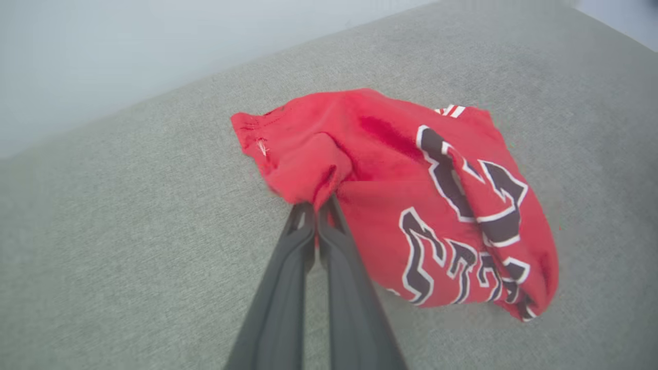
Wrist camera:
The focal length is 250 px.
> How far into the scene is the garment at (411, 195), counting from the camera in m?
0.130
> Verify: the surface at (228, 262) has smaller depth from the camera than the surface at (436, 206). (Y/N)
N
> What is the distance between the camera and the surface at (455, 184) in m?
0.145
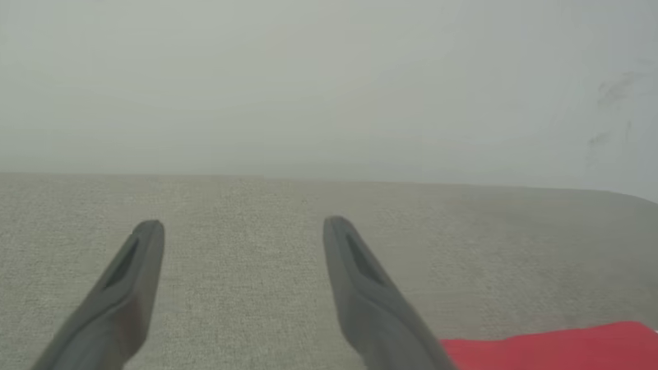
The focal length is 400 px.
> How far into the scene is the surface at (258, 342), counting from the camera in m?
0.253
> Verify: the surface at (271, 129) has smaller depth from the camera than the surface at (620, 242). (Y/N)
N
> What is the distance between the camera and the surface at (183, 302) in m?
0.267
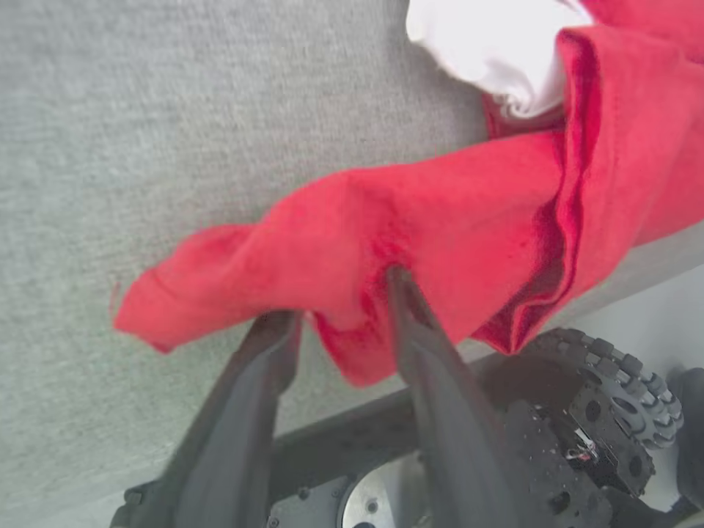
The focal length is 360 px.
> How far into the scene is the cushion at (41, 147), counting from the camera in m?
0.098
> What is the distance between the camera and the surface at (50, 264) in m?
0.102
